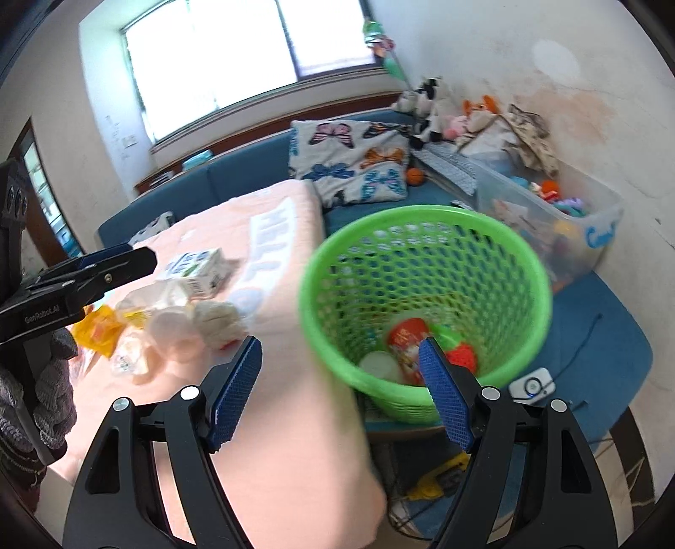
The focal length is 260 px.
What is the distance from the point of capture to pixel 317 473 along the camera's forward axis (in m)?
0.143

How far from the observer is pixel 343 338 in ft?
1.101

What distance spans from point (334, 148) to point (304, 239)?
91.9 cm

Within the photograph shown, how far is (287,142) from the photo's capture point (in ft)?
3.921

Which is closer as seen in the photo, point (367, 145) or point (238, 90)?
point (367, 145)

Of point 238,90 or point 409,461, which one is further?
point 238,90

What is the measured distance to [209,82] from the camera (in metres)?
1.478

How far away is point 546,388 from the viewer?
34.9 centimetres

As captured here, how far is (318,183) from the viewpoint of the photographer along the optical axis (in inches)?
45.52

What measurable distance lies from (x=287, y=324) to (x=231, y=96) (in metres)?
2.154

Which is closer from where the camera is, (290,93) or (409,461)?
(409,461)

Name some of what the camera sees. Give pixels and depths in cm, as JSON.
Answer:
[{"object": "red printed cup", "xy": [407, 338], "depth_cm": 38.1}, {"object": "white cup", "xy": [379, 365], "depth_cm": 35.6}, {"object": "pink blanket", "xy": [286, 422], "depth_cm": 17.9}]

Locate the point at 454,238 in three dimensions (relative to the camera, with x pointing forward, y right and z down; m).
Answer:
(0.346, 0.163, -0.048)

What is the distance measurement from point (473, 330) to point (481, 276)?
104mm

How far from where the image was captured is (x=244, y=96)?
5.339ft

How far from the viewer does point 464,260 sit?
35.1 centimetres

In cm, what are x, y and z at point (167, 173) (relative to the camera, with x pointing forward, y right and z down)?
(137.4, -116.9, -66.3)

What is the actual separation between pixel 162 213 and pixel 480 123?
1.715 meters
